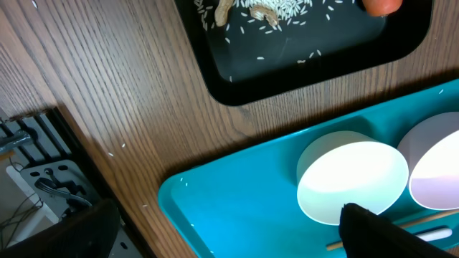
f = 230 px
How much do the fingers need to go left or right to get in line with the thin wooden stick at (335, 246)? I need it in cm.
17.1 to the right

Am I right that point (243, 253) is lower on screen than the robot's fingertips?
yes

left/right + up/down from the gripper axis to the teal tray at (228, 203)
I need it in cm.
0.2 to the left, then 16.7 down

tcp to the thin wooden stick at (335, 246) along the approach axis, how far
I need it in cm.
18.4

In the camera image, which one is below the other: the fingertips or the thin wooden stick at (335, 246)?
the thin wooden stick at (335, 246)

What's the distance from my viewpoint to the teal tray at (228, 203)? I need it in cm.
32.9

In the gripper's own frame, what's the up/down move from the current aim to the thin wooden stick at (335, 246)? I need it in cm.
26.3 down

